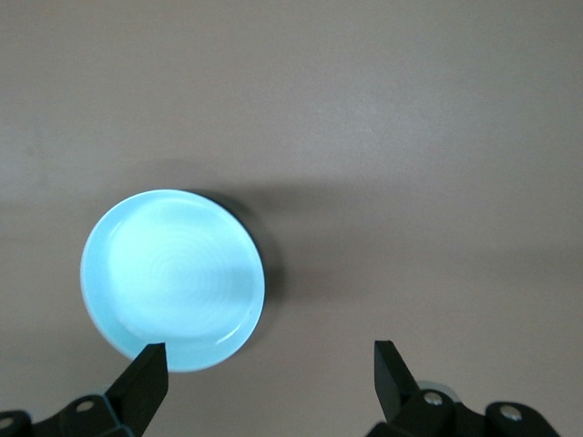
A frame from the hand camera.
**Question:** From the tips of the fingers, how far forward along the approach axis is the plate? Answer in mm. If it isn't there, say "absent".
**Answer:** 204 mm

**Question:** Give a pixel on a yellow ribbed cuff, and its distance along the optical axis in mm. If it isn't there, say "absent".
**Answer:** absent

